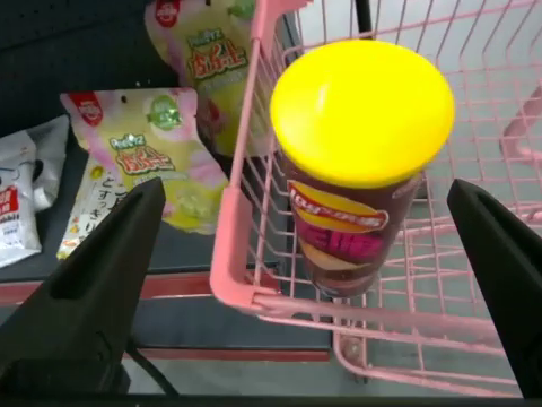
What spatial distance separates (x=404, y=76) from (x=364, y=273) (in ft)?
0.446

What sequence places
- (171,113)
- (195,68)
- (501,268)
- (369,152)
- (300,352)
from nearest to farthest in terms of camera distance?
(501,268) < (369,152) < (171,113) < (195,68) < (300,352)

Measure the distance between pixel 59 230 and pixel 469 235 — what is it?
1.971ft

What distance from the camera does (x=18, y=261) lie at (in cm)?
56.7

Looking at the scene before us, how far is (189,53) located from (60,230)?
13.26 inches

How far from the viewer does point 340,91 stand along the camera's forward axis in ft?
0.465

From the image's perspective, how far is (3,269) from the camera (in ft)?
1.871

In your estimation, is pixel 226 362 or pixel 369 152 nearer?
pixel 369 152

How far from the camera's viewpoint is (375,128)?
0.437ft

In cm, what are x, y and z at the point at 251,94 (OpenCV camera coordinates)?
(-1.6, -8.6, 29.6)

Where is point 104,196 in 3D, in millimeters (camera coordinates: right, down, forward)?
(-241, -10, 542)

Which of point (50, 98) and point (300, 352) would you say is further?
point (300, 352)

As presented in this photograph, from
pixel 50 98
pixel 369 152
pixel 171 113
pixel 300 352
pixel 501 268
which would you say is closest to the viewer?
pixel 501 268

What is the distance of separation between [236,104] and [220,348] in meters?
0.581

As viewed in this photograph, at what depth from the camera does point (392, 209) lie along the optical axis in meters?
0.156

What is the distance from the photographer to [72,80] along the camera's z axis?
582 millimetres

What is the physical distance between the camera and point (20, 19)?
0.491m

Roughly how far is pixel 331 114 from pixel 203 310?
0.807 meters

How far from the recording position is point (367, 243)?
19.2 centimetres

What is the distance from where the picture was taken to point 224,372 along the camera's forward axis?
2.927 ft

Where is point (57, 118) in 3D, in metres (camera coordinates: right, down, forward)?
(-0.379, -0.151, 0.664)

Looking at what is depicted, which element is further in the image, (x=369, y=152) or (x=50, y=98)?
(x=50, y=98)

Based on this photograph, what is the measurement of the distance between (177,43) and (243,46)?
0.083 metres
